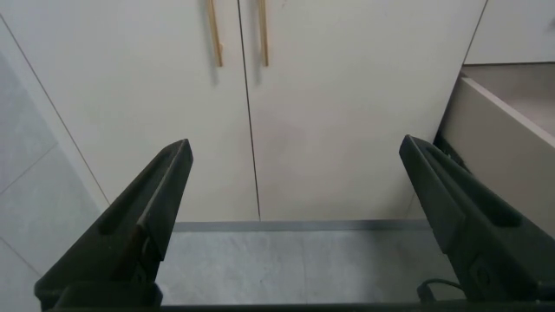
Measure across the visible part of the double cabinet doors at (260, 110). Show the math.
True size ≈ 78.0 cm
Endpoints: (57, 110), (444, 110)
Size in the image = 444 - 57 = 387 px
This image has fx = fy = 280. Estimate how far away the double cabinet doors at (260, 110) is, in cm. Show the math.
Depth = focal length × true size / size in the image = 280 × 78.0 / 387 = 56.4 cm
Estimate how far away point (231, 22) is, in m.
0.466
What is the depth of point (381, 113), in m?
0.573
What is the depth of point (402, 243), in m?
0.811
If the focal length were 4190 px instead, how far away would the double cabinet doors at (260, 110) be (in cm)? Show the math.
Depth = focal length × true size / size in the image = 4190 × 78.0 / 387 = 844.5 cm
